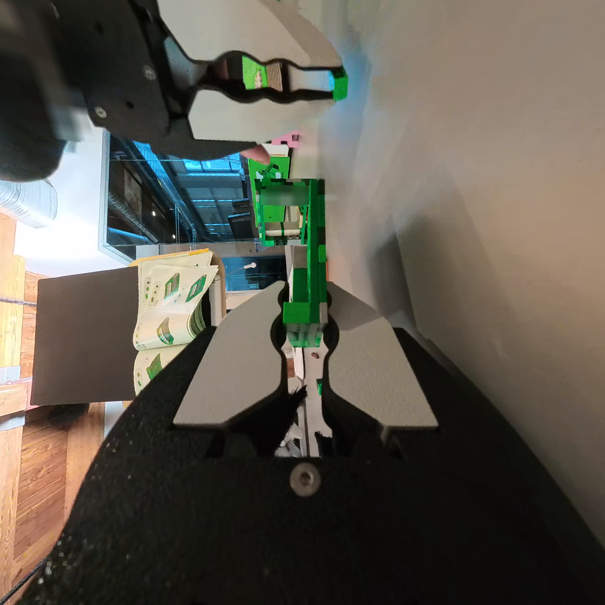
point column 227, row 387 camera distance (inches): 3
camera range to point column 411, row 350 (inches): 3
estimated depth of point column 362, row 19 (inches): 5
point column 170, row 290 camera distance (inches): 21
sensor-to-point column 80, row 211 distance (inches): 102
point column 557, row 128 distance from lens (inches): 2
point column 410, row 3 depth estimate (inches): 4
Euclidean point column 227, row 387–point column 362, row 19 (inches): 8
